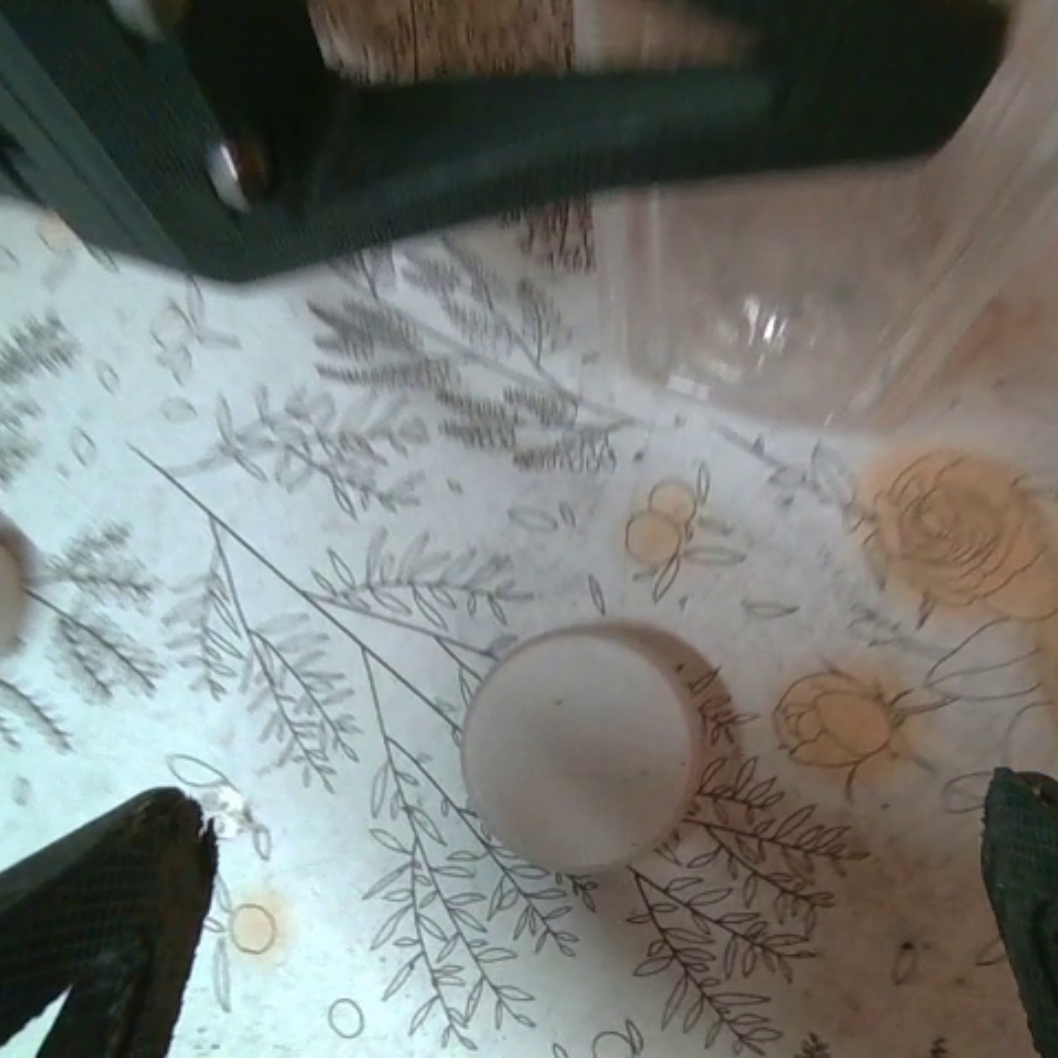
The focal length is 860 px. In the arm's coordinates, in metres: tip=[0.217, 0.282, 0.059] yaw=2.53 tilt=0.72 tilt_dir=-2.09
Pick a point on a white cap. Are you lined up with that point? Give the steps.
White cap: at (580, 743)
Going straight down, the gripper lands at: (615, 802)
Error right in the picture: about -0.005 m
Error up in the picture: about 0.010 m
Picture right, in the arm's axes = (cos(yaw), sin(yaw)) = (cos(2.53), sin(2.53)) = (-0.819, 0.574)
Picture up, in the arm's axes = (-sin(yaw), cos(yaw)) = (-0.574, -0.819)
Move = error right * picture right + error up * picture up = -0.005 * (-0.819, 0.574) + 0.010 * (-0.574, -0.819) = (-0.002, -0.011) m
Target = tip + move = (0.217, 0.282) + (-0.002, -0.011) = (0.215, 0.271) m
Length of the move = sqrt((-0.002)^2 + (-0.011)^2) = 0.011 m
Lined up (within 0.02 m)? 0.011 < 0.02, so yes
